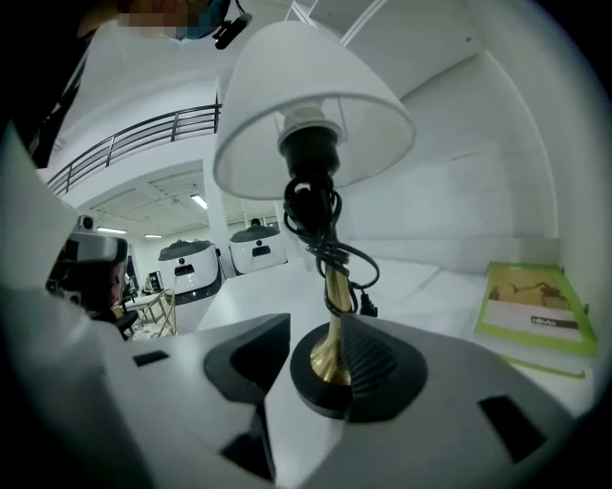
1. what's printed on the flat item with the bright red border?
the border is green, not red; it shows a picture on a tan background
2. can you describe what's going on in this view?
a gripper is reaching around a table lamp with its cord wrapped around it, standing on a white surface. a green-bordered book or folder lies off to the right. behind it is a bright white room with a railed upper level and some white and black machines or appliances.
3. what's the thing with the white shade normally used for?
lighting up a space
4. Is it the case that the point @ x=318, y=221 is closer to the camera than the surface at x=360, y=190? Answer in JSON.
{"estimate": true}
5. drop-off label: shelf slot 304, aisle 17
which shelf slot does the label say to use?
the label says shelf slot 304.
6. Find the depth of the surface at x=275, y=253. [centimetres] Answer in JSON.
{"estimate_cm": 131.7}
